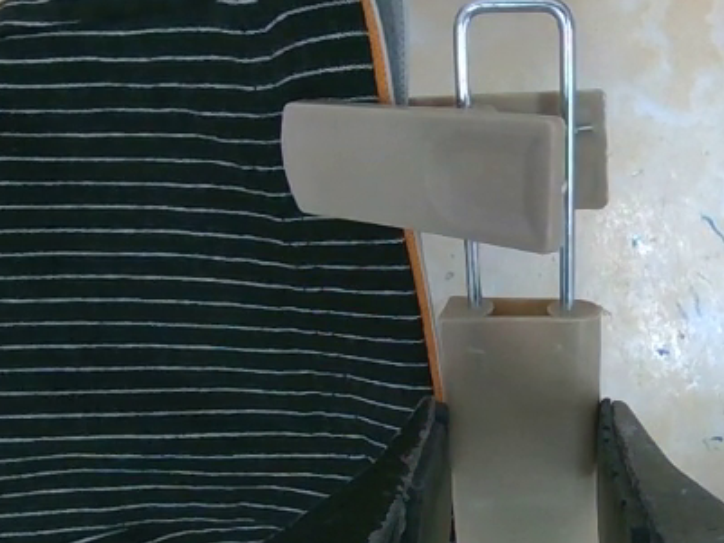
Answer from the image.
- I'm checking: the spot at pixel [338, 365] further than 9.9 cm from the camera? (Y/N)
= Y
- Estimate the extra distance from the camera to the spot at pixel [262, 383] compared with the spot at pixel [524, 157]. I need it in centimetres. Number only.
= 9.8
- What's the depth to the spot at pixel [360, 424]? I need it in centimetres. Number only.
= 22.5
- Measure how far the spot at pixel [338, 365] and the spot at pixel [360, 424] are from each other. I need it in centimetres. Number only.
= 1.9
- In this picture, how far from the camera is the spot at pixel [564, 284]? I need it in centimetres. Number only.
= 14.8
